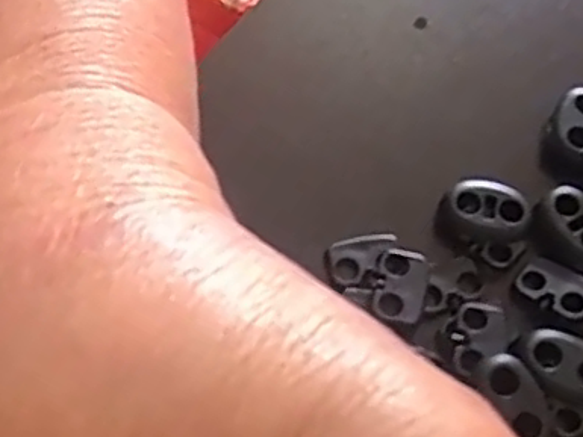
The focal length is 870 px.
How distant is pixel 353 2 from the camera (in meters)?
0.242

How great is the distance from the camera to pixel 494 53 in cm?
23.7

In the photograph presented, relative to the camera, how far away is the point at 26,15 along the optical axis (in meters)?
0.131

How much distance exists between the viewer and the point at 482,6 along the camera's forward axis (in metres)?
0.244

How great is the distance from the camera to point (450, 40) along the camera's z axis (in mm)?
238

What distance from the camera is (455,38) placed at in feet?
0.782

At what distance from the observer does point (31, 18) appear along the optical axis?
0.428 ft
